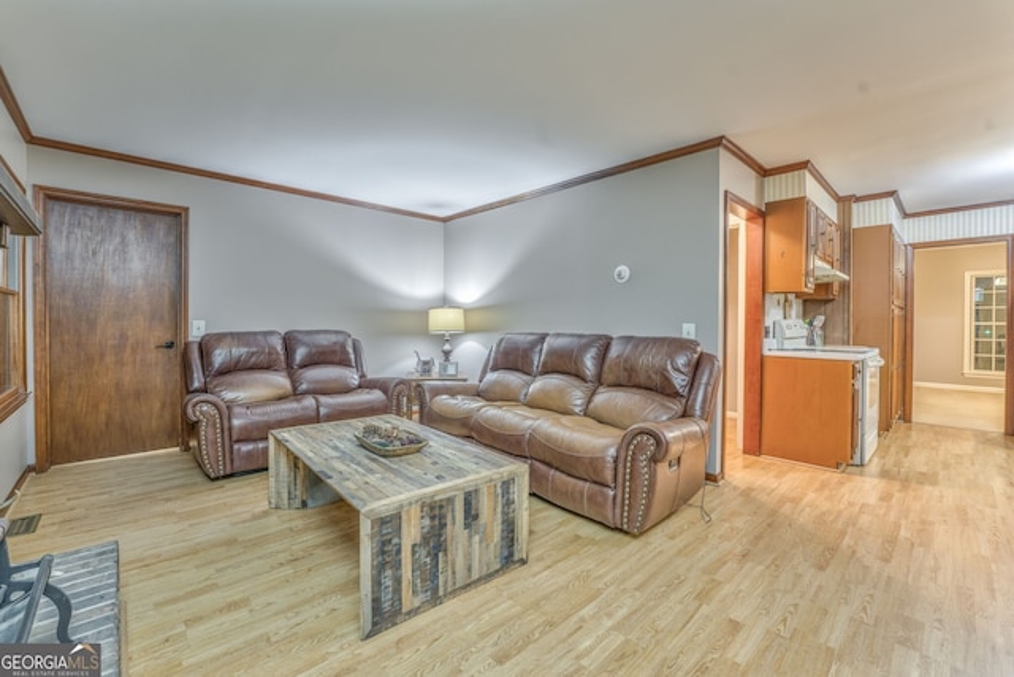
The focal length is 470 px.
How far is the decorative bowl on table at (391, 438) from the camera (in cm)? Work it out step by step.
Edges: (357, 430), (420, 451)
Physical span ≈ 33.0 cm
Apparent span = sqrt((420 - 357)^2 + (451 - 430)^2) = 66 px
Distance = focal length * physical span / apparent span = 470 * 33.0 / 66 = 235.0 cm
